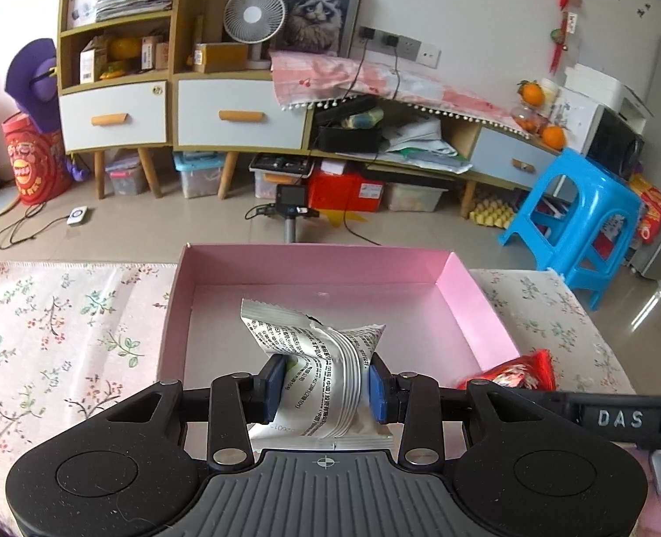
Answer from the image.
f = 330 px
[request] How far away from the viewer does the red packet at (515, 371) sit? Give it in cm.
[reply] 18.3
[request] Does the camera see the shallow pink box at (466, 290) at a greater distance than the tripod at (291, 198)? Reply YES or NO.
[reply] NO
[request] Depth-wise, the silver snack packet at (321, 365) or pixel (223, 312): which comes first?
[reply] silver snack packet at (321, 365)
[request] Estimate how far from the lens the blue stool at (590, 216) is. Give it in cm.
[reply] 73.2
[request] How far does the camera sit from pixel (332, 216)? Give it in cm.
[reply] 102.6
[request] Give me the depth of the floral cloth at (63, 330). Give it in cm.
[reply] 21.1
